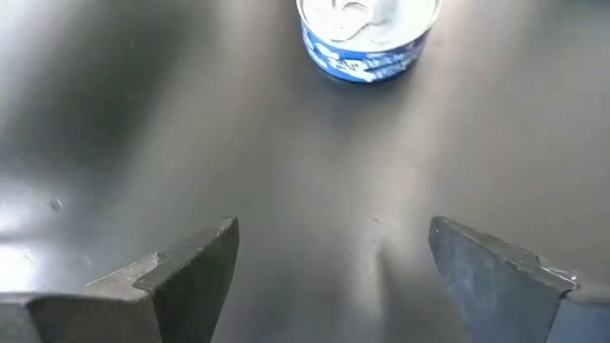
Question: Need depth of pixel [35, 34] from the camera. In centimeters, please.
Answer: 23.7 centimeters

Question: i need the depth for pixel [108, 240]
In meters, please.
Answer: 0.184 meters

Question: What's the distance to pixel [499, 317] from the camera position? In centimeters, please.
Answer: 7.3 centimeters

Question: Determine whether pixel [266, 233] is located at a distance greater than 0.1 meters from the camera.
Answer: Yes

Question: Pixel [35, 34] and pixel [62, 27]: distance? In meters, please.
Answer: 0.021 meters

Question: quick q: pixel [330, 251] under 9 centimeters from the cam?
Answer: No

